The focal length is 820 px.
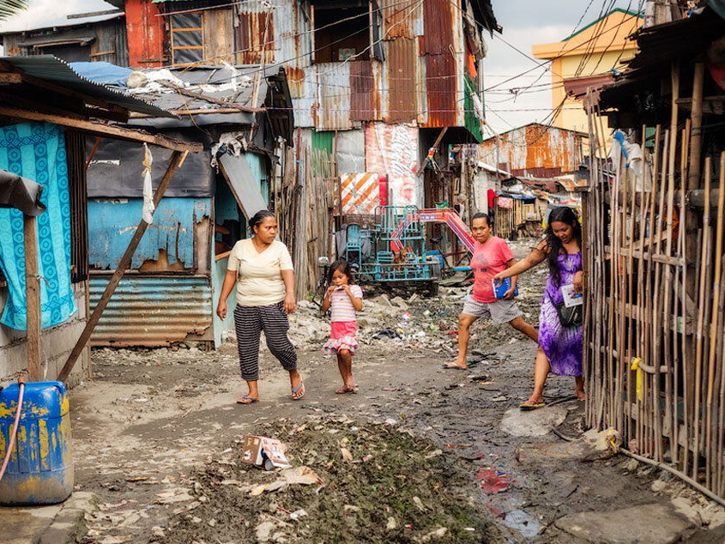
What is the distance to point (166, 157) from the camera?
11406mm

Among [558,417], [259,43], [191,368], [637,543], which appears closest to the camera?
[637,543]

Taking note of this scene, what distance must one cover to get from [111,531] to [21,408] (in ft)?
3.15

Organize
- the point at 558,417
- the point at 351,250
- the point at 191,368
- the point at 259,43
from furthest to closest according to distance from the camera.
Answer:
1. the point at 259,43
2. the point at 351,250
3. the point at 191,368
4. the point at 558,417

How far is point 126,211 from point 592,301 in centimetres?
685

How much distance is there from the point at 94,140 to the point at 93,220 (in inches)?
44.1

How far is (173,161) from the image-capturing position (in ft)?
26.5

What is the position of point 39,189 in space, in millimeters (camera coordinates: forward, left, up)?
(5150, 2062, 528)

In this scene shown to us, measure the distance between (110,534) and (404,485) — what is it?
2157 mm

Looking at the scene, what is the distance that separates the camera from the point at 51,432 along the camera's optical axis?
5103 millimetres

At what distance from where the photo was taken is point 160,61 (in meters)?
20.5

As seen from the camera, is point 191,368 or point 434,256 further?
point 434,256

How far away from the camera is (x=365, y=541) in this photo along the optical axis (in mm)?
4864

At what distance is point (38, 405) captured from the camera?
5.06 meters

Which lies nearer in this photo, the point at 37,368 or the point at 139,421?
the point at 37,368

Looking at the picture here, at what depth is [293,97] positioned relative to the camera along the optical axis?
1995 cm

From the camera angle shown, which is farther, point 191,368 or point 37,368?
point 191,368

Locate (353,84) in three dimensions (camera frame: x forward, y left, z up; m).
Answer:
(19.92, 0.23, 4.55)

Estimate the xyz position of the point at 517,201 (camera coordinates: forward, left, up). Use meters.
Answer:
(43.08, -8.09, 3.69)

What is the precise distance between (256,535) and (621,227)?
3.58 meters

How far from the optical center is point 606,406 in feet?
22.2

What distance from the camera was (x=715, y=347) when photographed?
495 centimetres

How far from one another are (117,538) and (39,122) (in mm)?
4167
